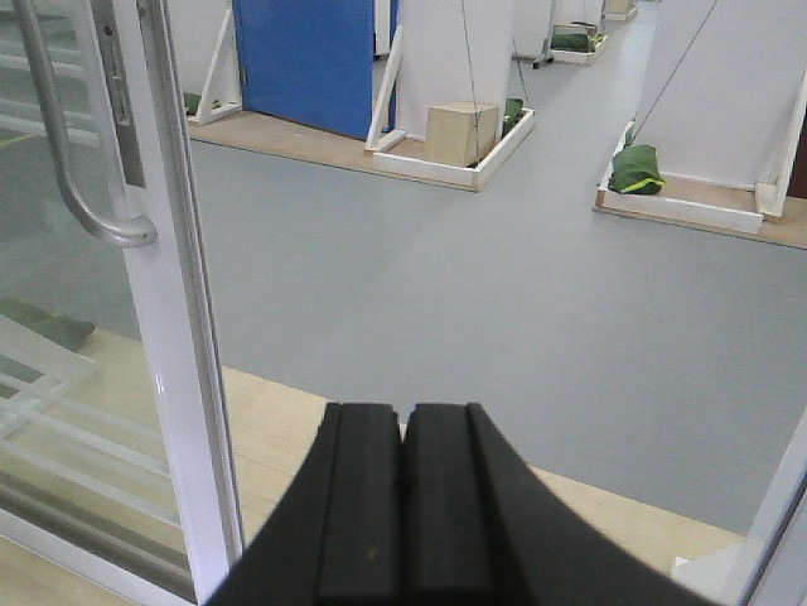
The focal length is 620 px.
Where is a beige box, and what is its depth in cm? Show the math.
Pixel: (455, 144)
Endpoints: (462, 102), (462, 166)
Size in pixels = 166 − 102 = 64 px
True size ≈ 28.9 cm
Distance = focal length × true size / size in pixels = 620 × 28.9 / 64 = 280.0 cm
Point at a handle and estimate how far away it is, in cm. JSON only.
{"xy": [135, 232], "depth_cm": 62.1}
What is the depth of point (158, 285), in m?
0.67
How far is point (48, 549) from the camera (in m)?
1.15
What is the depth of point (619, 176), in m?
2.60
